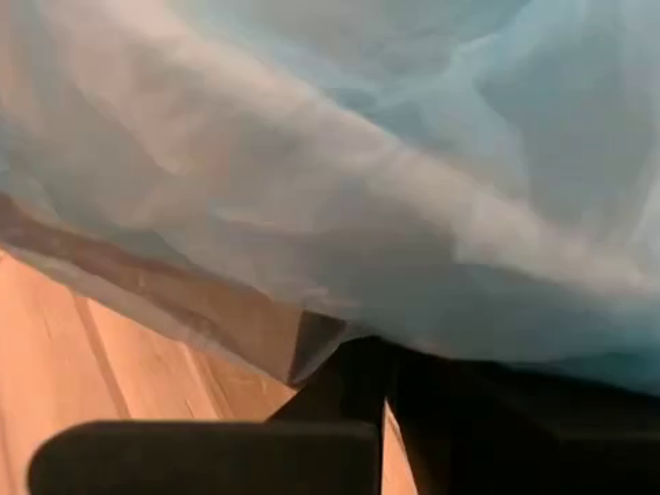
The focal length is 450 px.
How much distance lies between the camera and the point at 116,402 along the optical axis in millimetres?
289

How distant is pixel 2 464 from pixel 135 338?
0.103 m

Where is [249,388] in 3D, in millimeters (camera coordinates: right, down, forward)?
(-54, 96, 302)

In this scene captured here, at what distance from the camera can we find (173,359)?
0.300 m

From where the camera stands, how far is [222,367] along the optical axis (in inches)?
11.90

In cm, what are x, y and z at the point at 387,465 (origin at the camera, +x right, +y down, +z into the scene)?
(3.9, 14.9, 30.1)

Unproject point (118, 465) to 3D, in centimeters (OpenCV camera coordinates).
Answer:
(-1.7, 1.8, 3.7)

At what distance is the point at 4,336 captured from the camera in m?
0.289

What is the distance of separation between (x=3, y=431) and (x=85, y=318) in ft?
0.263

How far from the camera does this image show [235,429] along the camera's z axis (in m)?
0.036

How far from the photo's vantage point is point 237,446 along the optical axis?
1.40 inches

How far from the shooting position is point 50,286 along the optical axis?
300 mm

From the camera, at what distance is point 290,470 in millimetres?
35

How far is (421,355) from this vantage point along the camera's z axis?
78 millimetres

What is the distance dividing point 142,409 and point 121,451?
0.289 m
